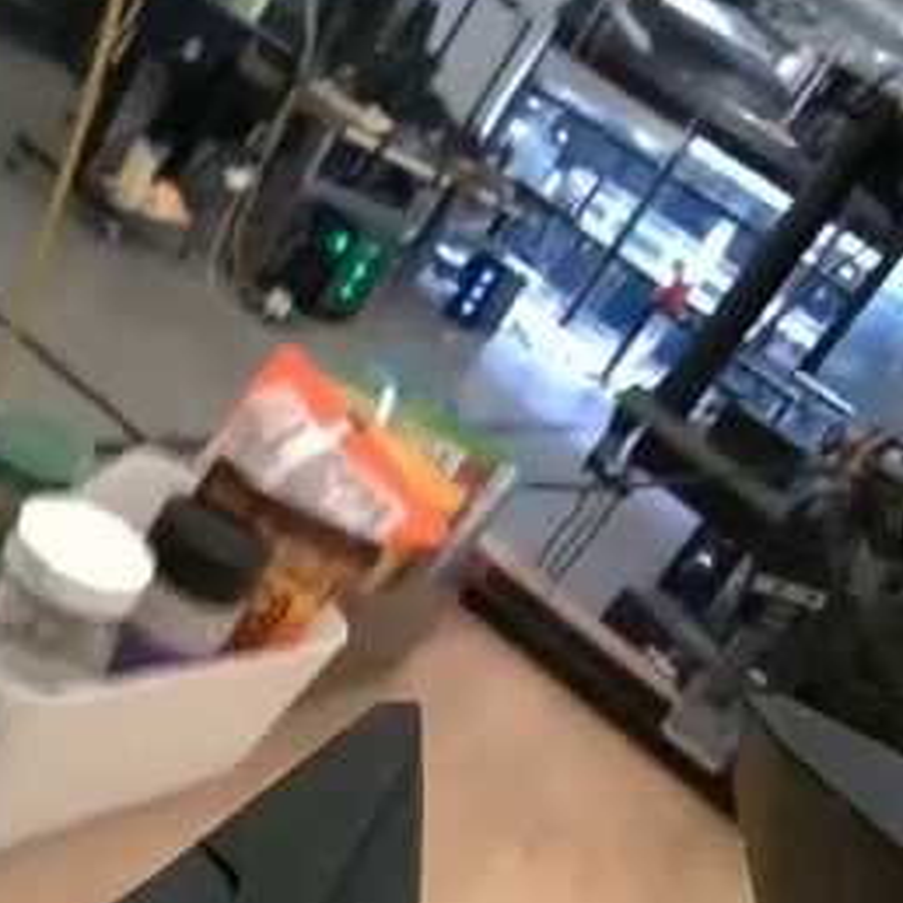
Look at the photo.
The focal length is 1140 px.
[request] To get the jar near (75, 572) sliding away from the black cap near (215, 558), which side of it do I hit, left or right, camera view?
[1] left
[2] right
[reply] 2
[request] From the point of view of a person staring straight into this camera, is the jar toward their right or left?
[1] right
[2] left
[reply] 1
